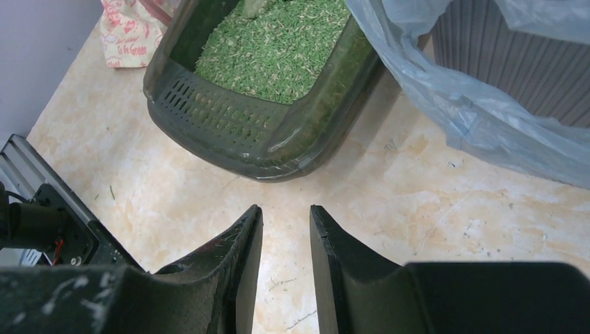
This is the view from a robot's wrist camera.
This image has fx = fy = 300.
Which sits closer to the camera, the spot at 52,117 or the spot at 459,247, in this frame? The spot at 459,247.
distance camera the spot at 107,28
A rough figure will do. Say it as you would aloud. Fifty-two centimetres.
Find the depth of the spot at 204,136. A rough figure will do. Say it as you would aloud. Twenty-nine centimetres.
